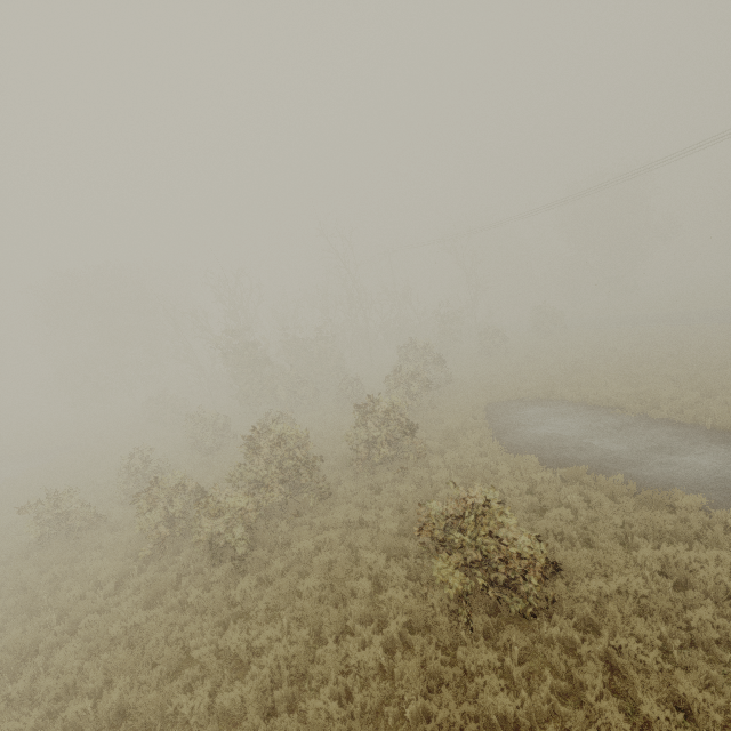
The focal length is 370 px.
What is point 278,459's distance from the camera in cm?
1156

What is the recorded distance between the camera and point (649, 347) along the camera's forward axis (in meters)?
23.0

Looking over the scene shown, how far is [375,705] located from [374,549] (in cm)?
349

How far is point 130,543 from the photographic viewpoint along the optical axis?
11.8 metres

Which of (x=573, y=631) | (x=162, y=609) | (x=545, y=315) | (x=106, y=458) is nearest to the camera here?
(x=573, y=631)

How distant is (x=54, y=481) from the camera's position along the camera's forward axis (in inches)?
754

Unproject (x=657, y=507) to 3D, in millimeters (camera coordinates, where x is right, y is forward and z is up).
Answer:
(7049, 8828, -3435)

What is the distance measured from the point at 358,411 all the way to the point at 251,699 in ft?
29.0

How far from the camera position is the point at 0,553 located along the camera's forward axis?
12602 mm

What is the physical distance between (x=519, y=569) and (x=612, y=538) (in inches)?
132

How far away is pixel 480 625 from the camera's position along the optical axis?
21.7 feet

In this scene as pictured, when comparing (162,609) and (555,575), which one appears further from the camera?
(162,609)

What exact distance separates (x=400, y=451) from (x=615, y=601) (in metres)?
8.32

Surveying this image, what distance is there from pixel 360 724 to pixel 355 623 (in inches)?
87.0

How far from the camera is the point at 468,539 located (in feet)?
21.3

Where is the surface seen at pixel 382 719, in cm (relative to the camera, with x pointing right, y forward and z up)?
(24, 527, -510)

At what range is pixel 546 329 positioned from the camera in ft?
110

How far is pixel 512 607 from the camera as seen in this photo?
6641 mm

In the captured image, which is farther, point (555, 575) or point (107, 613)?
point (107, 613)

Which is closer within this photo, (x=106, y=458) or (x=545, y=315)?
(x=106, y=458)

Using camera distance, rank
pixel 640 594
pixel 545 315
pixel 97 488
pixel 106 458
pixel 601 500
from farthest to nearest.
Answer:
1. pixel 545 315
2. pixel 106 458
3. pixel 97 488
4. pixel 601 500
5. pixel 640 594
